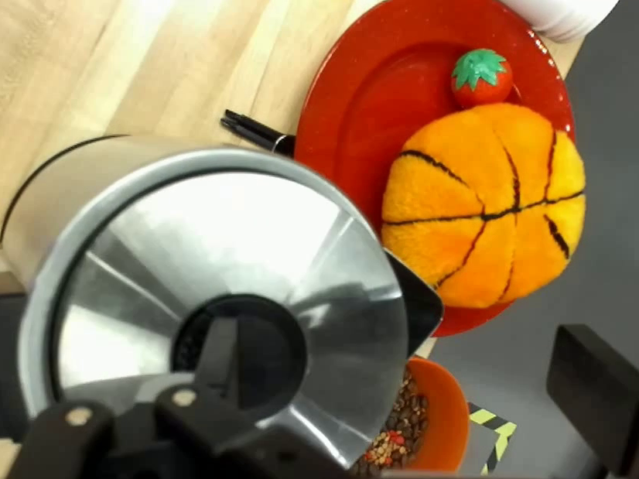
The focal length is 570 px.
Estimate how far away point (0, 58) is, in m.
0.328
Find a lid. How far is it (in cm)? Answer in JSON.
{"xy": [247, 246], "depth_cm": 16.7}
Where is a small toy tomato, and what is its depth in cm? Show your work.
Position in the image: (481, 74)
Endpoints: (451, 82), (512, 71)
Span in pixels = √((512 − 451)² + (82 − 71)²) = 62 px
Real span ≈ 4.4 cm
Depth = focal length × real span / span in pixels = 570 × 4.4 / 62 = 40.5 cm
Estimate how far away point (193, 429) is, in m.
0.105
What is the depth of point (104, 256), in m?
0.154
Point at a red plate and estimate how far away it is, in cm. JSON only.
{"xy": [377, 95], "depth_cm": 42.1}
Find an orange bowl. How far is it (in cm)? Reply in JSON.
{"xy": [446, 434], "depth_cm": 44.4}
